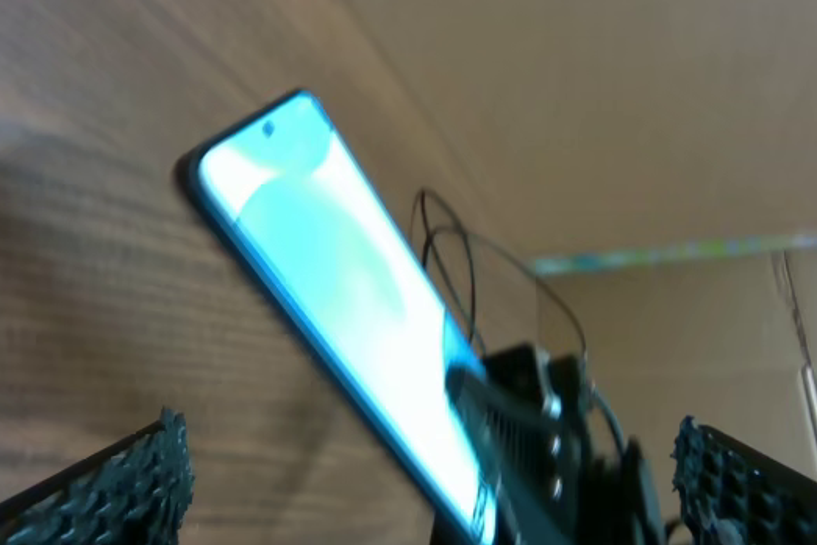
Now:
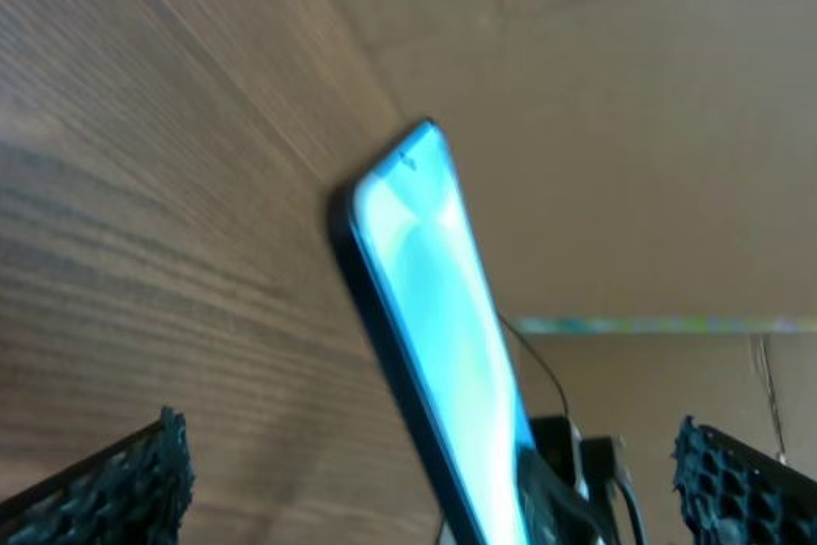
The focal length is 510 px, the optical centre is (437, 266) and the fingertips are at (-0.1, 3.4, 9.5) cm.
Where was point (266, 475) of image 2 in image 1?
[293, 422]
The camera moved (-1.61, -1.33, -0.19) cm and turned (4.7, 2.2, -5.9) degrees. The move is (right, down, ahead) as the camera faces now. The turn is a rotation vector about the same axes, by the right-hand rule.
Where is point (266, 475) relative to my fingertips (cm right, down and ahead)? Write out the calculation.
In image 1: (293, 422)
Lens distortion: small
Corrected for the turn = (293, 422) rotated by (-4.7, -2.2, 5.9) degrees = (249, 454)
Disparity in y = 454 − 475 = -21 px
Pixels from centre = 454 − 266 = 188 px
Depth = (focal length × move down − pixels from centre × move ahead) / disparity = (510 × (-1.33) − 188 × (-0.19)) / (-21) = (-678.3 − (-35.72)) / (-21) = -642.58 / (-21) = 30.6 cm
Right of the camera = (x − centre x) × depth / focal length = (266 − 437) × 30.6 / 510 = -10.3 cm
Down from the camera = (y − centre y) × depth / focal length = (475 − 266) × 30.6 / 510 = 12.5 cm
From the fingertips = (right, down, depth) − fingertips = (-10.3, 12.5, 30.6) − (-0.1, 3.4, 9.5) = (-10.2, 9.1, 21.1) cm
Between the fingers? no
